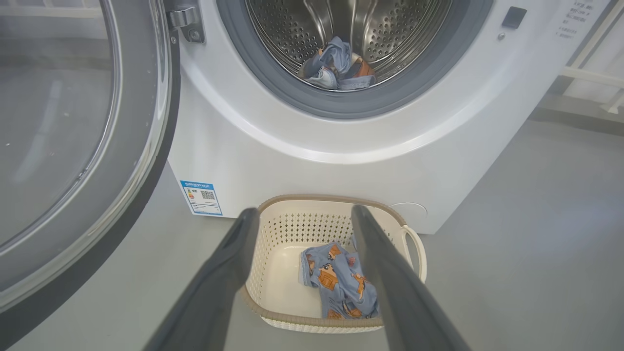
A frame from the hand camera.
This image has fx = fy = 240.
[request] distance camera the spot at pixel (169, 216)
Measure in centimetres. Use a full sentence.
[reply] The spot at pixel (169, 216) has a depth from the camera of 53.4 cm.
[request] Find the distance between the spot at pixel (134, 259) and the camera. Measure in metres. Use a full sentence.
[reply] The estimated depth of the spot at pixel (134, 259) from the camera is 0.461 m.
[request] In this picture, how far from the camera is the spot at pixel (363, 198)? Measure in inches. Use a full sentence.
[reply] The spot at pixel (363, 198) lies at roughly 18.5 in from the camera.
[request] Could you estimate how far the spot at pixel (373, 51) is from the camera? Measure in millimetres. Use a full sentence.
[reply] The spot at pixel (373, 51) appears at a camera distance of 409 mm.
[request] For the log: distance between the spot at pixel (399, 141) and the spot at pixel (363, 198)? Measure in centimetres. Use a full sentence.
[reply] The estimated distance from the spot at pixel (363, 198) to the spot at pixel (399, 141) is 13.6 cm.
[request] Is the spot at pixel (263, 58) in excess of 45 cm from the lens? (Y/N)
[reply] N
